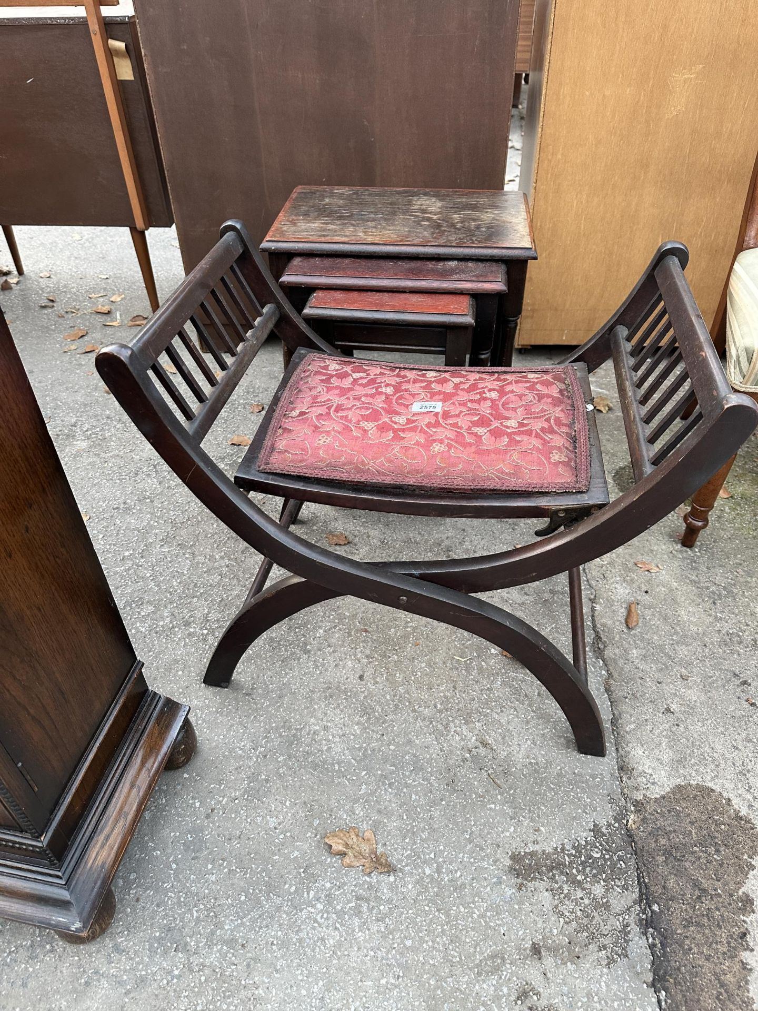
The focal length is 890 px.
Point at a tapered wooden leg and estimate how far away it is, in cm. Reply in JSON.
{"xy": [704, 505], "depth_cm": 147.4}
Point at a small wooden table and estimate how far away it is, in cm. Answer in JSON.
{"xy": [412, 233], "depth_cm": 143.1}
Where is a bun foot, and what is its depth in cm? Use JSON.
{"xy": [96, 923], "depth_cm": 101.4}
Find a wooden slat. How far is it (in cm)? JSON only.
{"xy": [631, 405], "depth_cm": 112.4}
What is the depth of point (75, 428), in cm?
187.3
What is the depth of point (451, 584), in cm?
109.1
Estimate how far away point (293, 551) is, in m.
1.067
